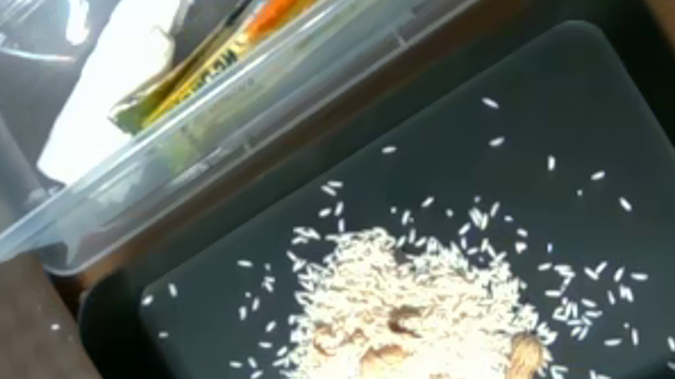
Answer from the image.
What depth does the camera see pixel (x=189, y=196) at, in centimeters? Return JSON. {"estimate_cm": 35.1}
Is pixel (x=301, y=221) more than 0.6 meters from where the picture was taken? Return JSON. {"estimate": false}
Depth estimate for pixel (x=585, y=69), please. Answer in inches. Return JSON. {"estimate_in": 12.3}
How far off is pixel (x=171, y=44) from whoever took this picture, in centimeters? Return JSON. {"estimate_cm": 32.5}
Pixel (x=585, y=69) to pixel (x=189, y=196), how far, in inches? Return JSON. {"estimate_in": 7.3}
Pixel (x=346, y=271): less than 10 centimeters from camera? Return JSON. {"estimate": false}
